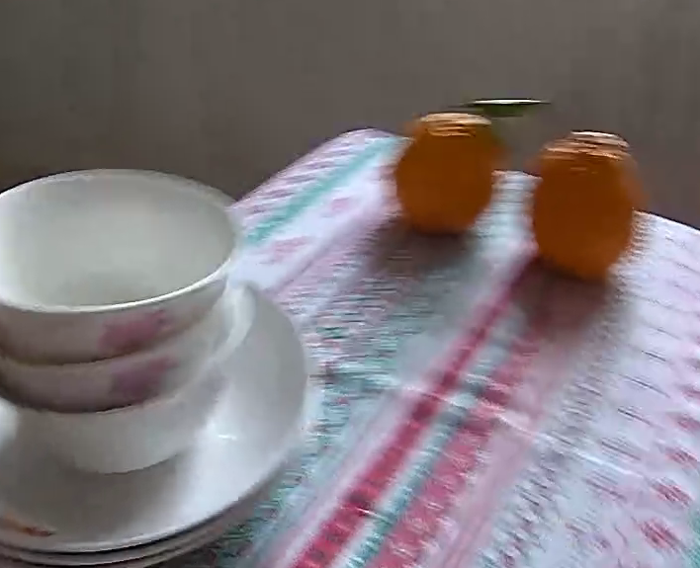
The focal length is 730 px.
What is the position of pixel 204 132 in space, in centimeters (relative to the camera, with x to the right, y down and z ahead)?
(-27.6, -29.5, 137.8)

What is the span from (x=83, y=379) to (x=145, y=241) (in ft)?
0.256

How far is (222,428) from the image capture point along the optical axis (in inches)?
11.66

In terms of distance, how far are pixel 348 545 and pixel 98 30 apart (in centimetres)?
133.5

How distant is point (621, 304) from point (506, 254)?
8.3cm

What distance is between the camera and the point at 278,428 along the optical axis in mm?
285

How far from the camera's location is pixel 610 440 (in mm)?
343

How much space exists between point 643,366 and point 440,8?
2.725ft

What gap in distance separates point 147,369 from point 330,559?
0.108m

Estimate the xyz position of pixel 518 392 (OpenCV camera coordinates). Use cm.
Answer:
(8.7, 5.4, 36.9)

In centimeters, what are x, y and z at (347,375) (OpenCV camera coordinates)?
(-0.1, 4.7, 37.3)

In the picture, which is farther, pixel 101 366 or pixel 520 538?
pixel 520 538

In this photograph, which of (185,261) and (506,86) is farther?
(506,86)

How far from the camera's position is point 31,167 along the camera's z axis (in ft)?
5.350

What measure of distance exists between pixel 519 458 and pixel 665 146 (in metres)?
0.852

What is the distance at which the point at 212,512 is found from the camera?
0.793ft

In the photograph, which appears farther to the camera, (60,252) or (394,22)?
(394,22)

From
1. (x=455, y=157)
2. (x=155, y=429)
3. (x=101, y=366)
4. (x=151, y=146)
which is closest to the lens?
(x=101, y=366)

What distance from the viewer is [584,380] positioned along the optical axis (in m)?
0.381

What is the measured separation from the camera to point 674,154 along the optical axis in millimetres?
1025

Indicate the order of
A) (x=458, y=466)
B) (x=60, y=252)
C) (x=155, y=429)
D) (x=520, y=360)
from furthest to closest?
1. (x=520, y=360)
2. (x=458, y=466)
3. (x=60, y=252)
4. (x=155, y=429)

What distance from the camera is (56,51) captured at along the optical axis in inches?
55.92

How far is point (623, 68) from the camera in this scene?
100.2 centimetres
